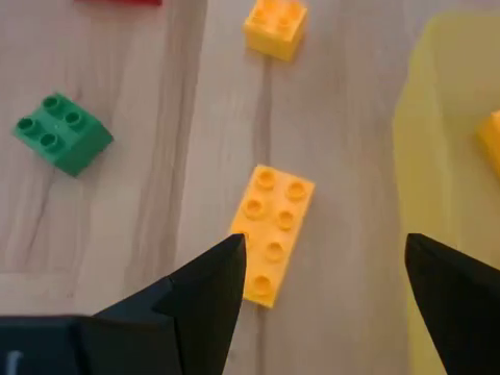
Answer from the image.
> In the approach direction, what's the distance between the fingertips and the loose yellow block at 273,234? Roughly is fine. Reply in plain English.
The forward distance from the fingertips along the approach axis to the loose yellow block at 273,234 is 0.04 m.
